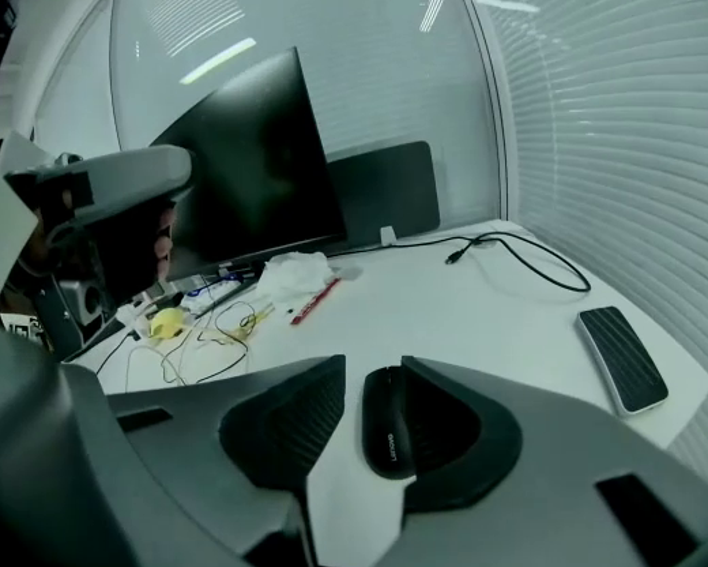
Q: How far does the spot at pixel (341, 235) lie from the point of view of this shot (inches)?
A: Relative to the camera, the spot at pixel (341, 235) sits at a depth of 14.7 inches.
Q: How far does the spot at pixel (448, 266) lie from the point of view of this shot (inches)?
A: Relative to the camera, the spot at pixel (448, 266) sits at a depth of 15.4 inches.
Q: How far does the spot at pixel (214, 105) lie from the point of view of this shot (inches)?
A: Relative to the camera, the spot at pixel (214, 105) sits at a depth of 10.6 inches.
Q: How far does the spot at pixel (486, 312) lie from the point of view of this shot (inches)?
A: Relative to the camera, the spot at pixel (486, 312) sits at a depth of 10.6 inches.
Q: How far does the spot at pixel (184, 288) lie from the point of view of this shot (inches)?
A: Relative to the camera, the spot at pixel (184, 288) sits at a depth of 24.6 inches.
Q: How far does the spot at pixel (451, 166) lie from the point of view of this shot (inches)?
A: Relative to the camera, the spot at pixel (451, 166) sits at a depth of 18.1 inches.
